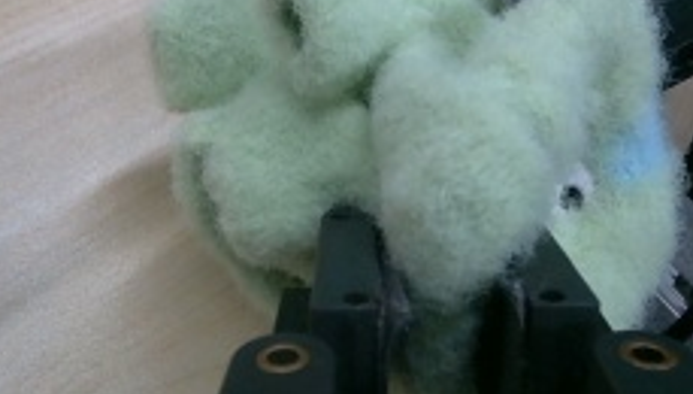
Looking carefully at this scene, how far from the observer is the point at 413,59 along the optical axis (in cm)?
8.9

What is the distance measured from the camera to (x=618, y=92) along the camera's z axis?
0.09m

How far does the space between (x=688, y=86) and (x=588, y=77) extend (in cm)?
21.3

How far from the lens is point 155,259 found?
134 millimetres

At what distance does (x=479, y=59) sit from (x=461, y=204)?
0.073ft

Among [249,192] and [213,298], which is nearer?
[249,192]

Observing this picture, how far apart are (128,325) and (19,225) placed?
0.03 meters

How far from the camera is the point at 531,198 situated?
80 millimetres

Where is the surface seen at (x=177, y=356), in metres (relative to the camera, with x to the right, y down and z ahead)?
(-0.032, 0.031, 0.127)

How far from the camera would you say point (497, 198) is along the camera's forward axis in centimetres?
7.7

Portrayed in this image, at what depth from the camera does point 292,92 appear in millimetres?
99

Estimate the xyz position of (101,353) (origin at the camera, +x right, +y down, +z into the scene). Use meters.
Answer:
(-0.044, 0.028, 0.121)

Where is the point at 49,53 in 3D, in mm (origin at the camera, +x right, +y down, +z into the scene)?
(-64, -31, 144)

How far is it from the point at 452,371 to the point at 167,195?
7.8 centimetres

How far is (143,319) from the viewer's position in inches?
5.00

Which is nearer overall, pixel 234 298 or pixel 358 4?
pixel 358 4

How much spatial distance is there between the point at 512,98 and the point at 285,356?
41 mm

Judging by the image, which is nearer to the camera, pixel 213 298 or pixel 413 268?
pixel 413 268

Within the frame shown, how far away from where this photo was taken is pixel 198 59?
10.2 cm

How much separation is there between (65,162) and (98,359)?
0.04 meters

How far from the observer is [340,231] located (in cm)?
9.0
